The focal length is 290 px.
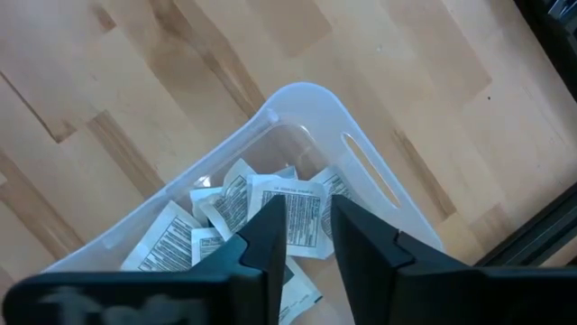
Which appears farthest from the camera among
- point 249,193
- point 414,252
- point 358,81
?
point 358,81

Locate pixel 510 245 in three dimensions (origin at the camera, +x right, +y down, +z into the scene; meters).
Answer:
(0.186, 0.070, 0.242)

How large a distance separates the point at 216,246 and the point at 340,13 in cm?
19.8

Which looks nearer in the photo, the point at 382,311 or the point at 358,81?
the point at 382,311

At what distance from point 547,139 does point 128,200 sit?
1.138 ft

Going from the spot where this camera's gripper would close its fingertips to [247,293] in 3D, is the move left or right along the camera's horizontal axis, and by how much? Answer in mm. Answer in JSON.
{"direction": "left", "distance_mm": 16}

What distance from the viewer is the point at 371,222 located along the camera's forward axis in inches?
3.23

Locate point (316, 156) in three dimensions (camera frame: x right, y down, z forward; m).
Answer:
(0.023, -0.004, 0.232)

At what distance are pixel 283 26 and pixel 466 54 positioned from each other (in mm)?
151

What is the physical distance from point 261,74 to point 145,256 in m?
0.155

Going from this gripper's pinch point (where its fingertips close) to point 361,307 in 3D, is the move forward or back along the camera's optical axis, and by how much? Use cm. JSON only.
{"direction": "back", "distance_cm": 3.0}

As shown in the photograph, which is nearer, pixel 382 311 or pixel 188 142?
pixel 382 311

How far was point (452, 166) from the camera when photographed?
243 mm

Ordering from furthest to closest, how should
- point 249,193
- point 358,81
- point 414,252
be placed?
point 358,81, point 249,193, point 414,252

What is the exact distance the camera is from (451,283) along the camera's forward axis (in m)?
0.044

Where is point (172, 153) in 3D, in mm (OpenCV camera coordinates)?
(-87, -5, 223)

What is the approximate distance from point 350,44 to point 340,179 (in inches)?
4.16

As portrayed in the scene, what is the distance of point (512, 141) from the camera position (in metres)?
0.246

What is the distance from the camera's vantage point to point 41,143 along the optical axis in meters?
0.214

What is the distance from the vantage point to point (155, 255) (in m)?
0.201

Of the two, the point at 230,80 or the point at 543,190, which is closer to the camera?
the point at 230,80

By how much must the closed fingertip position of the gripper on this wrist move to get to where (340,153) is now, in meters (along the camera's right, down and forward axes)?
(0.027, -0.024, 0.097)

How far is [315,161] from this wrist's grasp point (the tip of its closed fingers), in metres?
0.125

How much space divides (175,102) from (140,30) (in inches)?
2.31

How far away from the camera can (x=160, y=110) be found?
22.0 centimetres

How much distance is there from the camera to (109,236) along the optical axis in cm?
22.0

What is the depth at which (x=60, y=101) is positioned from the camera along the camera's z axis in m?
0.214
